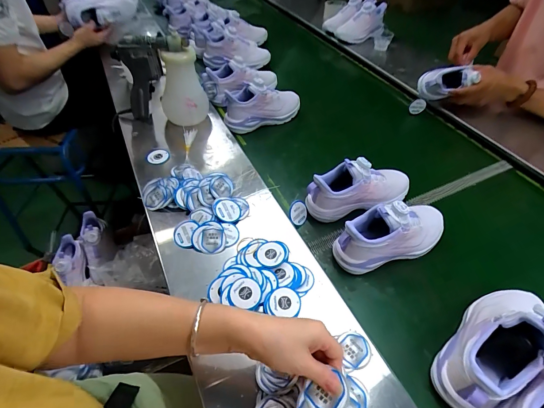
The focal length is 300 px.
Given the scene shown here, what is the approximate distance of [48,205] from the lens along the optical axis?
1.340m

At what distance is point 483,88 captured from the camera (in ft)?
2.398

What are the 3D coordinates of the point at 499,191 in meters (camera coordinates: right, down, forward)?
(0.564, -0.031, 0.746)

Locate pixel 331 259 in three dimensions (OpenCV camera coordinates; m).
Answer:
(0.107, 0.100, 0.539)

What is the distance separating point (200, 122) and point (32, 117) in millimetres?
577

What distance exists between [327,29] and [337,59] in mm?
108

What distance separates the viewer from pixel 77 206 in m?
1.351

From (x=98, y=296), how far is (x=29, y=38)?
2.615 feet

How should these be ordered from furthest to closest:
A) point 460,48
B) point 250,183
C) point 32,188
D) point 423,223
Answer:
1. point 32,188
2. point 460,48
3. point 250,183
4. point 423,223

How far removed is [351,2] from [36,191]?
1455 millimetres

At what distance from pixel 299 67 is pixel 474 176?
63.2 centimetres

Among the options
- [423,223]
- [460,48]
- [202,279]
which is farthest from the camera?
[460,48]

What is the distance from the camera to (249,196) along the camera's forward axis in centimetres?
59.2

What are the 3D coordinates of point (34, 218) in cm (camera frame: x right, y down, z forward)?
(-102.9, 6.3, 130.7)

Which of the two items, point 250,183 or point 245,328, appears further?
point 250,183

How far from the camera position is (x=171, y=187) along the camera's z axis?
567 millimetres

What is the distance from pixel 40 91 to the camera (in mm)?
886

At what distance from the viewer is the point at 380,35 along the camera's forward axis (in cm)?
101.4

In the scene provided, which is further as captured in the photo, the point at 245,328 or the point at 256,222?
the point at 256,222

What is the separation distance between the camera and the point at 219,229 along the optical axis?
52.2 centimetres

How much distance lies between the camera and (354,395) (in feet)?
1.242

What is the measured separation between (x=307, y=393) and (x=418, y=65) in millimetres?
1025

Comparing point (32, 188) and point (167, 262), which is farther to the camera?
point (32, 188)
